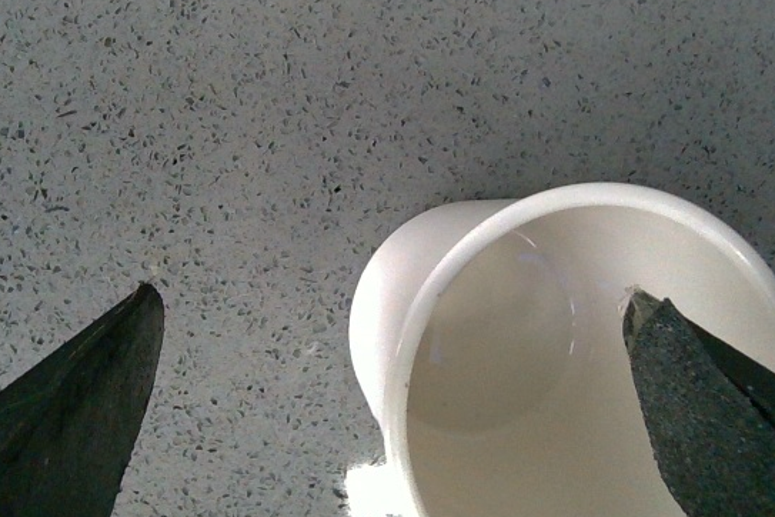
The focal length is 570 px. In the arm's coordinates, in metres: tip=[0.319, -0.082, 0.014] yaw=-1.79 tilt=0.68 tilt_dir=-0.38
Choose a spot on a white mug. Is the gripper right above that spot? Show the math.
White mug: at (491, 364)
Where the gripper would land: (322, 288)
Error right in the picture ≈ 0.059 m
Error up in the picture ≈ -0.026 m
Picture right, in the arm's axes = (cos(yaw), sin(yaw)) = (cos(-1.79), sin(-1.79)) = (-0.217, -0.976)
Picture up, in the arm's axes = (-sin(yaw), cos(yaw)) = (0.976, -0.217)
Move = error right * picture right + error up * picture up = 0.059 * (-0.217, -0.976) + (-0.026) * (0.976, -0.217) = (-0.038, -0.052) m
Goal = tip + move = (0.319, -0.082) + (-0.038, -0.052) = (0.281, -0.134) m
Length of the move = sqrt((-0.038)^2 + (-0.052)^2) = 0.064 m
Lined up (within 0.02 m)? 0.064 >= 0.02, so no
